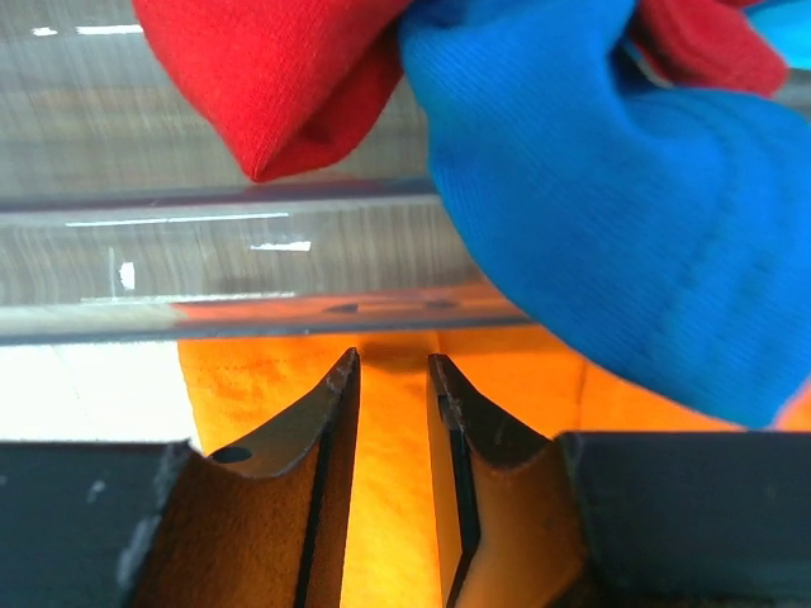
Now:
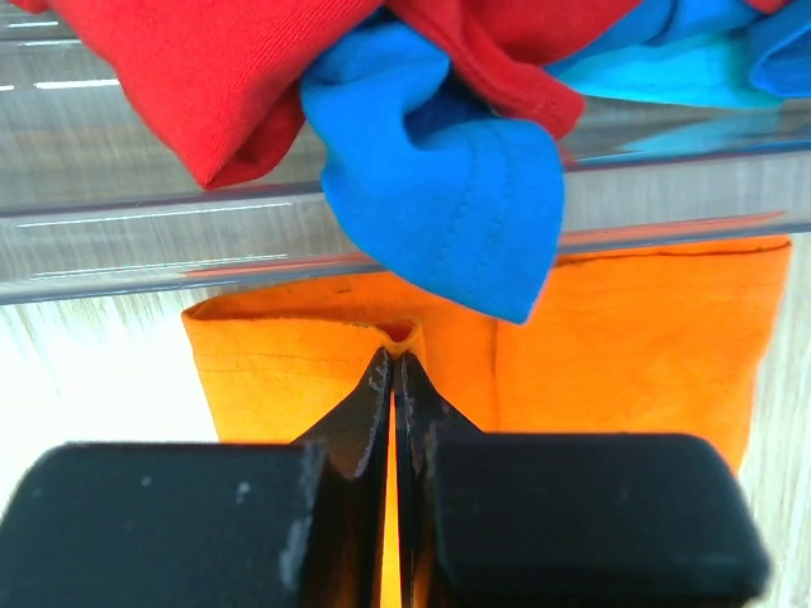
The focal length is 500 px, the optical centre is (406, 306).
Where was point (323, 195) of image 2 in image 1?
[439, 199]
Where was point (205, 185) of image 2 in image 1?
[256, 176]
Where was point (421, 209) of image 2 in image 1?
[636, 242]
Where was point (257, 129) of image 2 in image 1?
[334, 93]
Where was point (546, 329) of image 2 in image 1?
hidden
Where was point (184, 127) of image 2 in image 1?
[227, 84]
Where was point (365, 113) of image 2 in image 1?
[536, 65]
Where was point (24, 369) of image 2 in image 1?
[40, 370]
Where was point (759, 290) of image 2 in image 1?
out of view
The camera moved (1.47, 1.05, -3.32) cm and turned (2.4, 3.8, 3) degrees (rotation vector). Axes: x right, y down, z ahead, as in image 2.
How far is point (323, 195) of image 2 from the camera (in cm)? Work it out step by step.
Same point in image 1: (439, 199)
Lens distortion: small
Without the rotation = (439, 199) rotated by (-2.4, -3.8, -3) degrees = (401, 220)
Parallax in x = 401 - 323 = 78 px
Pixels from centre = 401 - 406 = -5 px
Depth = (focal length × move right - pixels from centre × move ahead) / parallax = (500 × 1.47 - (-5) × (-3.32)) / 78 = (735 - 16.6) / 78 = 718.4 / 78 = 9.2 cm
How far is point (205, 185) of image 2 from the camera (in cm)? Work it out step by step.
Same point in image 1: (256, 176)
Lens distortion: small
Without the rotation = (256, 176) rotated by (-2.4, -3.8, -3) degrees = (215, 204)
Parallax in y = 204 - 185 = 19 px
Pixels from centre = 204 - 306 = -102 px
Depth = (focal length × move down - pixels from centre × move ahead) / parallax = (500 × 1.05 - (-102) × (-3.32)) / 19 = (525 - 338.64) / 19 = 186.36 / 19 = 9.8 cm
